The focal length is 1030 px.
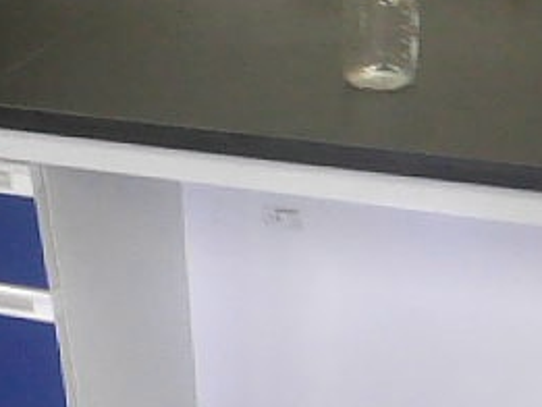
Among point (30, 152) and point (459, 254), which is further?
point (459, 254)

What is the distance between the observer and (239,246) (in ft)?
4.545

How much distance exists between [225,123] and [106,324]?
0.388 m

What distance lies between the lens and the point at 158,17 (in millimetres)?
1187

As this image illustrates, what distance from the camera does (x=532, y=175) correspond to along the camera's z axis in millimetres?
825

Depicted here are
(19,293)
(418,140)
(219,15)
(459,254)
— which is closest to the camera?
(418,140)

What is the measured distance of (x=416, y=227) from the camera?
4.220ft

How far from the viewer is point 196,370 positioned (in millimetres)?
1504

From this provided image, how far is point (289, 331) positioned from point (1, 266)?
1.560 feet

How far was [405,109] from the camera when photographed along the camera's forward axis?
93.2cm

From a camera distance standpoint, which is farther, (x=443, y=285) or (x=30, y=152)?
(x=443, y=285)

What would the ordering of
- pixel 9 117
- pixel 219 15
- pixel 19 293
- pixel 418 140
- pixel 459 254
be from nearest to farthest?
pixel 418 140
pixel 9 117
pixel 19 293
pixel 219 15
pixel 459 254

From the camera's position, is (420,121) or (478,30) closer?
(420,121)

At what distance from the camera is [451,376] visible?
1.368m

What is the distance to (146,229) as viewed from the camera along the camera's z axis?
50.22 inches

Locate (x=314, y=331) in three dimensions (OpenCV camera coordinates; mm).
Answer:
(61, 177, 1407)

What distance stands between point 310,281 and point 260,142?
0.509m

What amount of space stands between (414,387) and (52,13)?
2.224ft

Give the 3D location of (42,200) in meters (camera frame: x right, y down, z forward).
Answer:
(-0.225, -0.002, 1.027)

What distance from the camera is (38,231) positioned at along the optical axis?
1.038 m

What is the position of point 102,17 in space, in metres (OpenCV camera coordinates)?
(-0.191, -0.211, 1.191)

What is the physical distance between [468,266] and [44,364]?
53.2 cm

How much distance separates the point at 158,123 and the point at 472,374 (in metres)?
0.648
